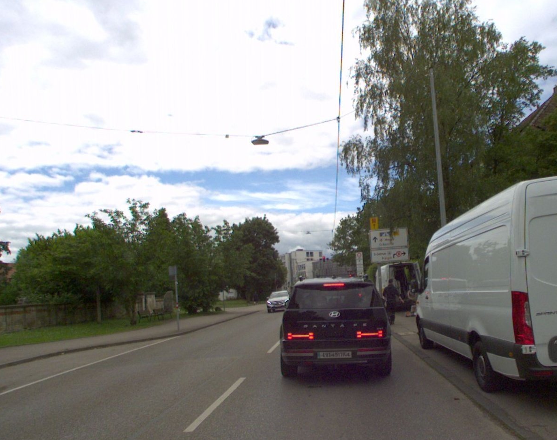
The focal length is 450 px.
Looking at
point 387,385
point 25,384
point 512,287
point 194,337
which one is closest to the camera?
point 512,287

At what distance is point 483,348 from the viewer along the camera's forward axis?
5.62 metres

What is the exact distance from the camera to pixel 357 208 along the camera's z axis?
64.4 meters

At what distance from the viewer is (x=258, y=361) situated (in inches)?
367

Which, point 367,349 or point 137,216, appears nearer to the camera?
point 367,349

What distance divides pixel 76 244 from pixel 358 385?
24.1 metres

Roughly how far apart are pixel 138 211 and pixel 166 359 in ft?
46.9

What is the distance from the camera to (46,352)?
14.7 m

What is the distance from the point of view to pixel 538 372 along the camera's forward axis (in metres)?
4.38

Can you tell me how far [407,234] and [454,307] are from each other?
16776mm

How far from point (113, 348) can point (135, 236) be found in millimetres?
9674

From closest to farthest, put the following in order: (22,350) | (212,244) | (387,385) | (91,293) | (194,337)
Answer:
1. (387,385)
2. (22,350)
3. (194,337)
4. (91,293)
5. (212,244)

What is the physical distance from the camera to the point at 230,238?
37.3m

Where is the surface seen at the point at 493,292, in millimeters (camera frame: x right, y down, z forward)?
(2623, 855, 5200)

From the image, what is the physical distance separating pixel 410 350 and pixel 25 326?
21.9 meters

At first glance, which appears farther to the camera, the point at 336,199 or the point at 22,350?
the point at 336,199

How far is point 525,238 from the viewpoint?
15.6 ft

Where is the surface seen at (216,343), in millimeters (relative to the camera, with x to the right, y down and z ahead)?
(-1836, 3717, 13671)

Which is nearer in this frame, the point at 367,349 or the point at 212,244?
the point at 367,349

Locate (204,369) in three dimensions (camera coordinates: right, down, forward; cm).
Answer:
(-144, 290, 885)

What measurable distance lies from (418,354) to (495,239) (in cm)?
489

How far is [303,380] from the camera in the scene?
22.3 ft

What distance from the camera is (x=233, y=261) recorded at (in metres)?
37.5
